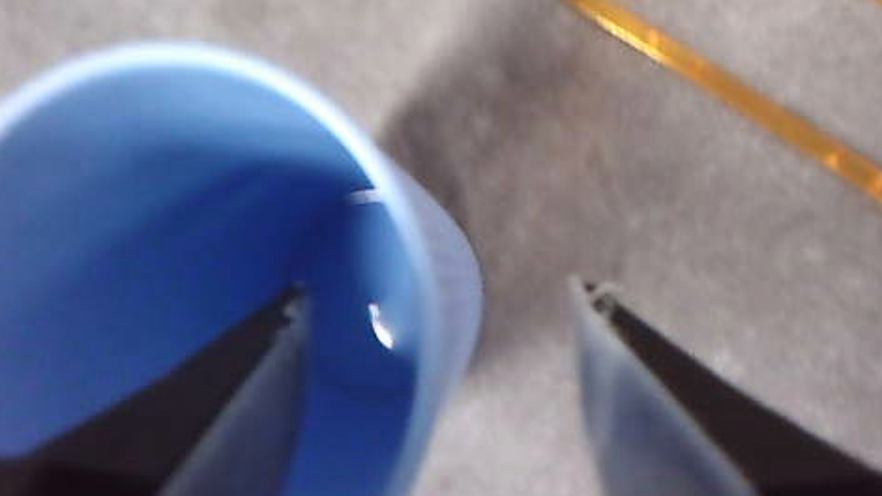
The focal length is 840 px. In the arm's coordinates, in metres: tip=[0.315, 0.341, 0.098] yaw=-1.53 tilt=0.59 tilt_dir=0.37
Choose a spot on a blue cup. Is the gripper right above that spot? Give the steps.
Blue cup: at (147, 191)
Going straight down, the gripper lands at: (454, 306)
Error right in the image ≈ -0.060 m
Error up in the image ≈ 0.020 m
Image right, in the arm's axes = (cos(yaw), sin(yaw)) = (cos(-1.53), sin(-1.53)) = (0.041, -0.999)
Image up, in the arm's axes = (-sin(yaw), cos(yaw)) = (0.999, 0.041)
Move = error right · image right + error up · image up = -0.060 · (0.041, -0.999) + 0.020 · (0.999, 0.041) = (0.018, 0.061) m
Goal = tip + move = (0.315, 0.341) + (0.018, 0.061) = (0.333, 0.402) m
Length of the move = √(0.018² + 0.061²) = 0.064 m
Lined up (within 0.02 m)? 0.064 ≥ 0.02, so no
